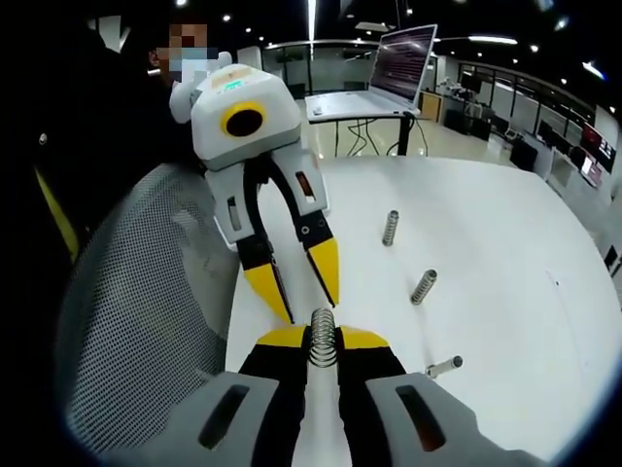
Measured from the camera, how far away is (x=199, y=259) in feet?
0.81

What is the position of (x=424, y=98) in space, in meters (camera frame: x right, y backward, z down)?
(2.435, -3.511, -3.202)

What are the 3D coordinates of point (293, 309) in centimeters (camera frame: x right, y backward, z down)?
(-3.0, -23.5, 8.7)

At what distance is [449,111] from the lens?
3213mm

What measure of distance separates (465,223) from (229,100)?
1.332ft

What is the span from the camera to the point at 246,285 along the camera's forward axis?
26.3 centimetres

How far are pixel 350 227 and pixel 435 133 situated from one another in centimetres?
398.4

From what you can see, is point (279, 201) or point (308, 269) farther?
point (279, 201)

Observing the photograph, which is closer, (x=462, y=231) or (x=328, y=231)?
(x=328, y=231)

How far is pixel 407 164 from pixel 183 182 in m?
0.51

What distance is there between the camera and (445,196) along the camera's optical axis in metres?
0.39

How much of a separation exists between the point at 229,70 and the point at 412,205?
364 millimetres

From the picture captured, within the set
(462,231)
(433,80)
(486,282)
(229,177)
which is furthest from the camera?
(433,80)

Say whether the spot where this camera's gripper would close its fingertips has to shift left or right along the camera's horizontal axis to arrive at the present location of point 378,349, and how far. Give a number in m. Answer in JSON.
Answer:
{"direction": "right", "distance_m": 0.022}

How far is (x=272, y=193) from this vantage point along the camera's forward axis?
420mm

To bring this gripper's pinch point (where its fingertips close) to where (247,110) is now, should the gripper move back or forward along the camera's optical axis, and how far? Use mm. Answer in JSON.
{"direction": "back", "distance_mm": 31}

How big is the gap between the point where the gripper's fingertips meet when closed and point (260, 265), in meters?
0.06

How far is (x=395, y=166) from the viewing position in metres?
0.48

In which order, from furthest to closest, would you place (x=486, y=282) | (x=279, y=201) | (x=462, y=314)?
1. (x=279, y=201)
2. (x=486, y=282)
3. (x=462, y=314)

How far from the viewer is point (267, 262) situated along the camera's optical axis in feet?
0.45

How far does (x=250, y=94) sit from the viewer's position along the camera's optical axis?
8.9 cm

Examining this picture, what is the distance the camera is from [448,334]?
0.19 metres

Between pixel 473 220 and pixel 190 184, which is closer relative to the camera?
pixel 190 184

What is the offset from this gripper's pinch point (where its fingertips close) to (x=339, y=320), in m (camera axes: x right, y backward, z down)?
(0.020, -0.097, 0.034)

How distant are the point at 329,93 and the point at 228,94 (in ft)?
2.18

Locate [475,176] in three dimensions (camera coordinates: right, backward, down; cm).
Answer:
(45.7, -45.4, -17.7)

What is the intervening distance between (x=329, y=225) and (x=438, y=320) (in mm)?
220
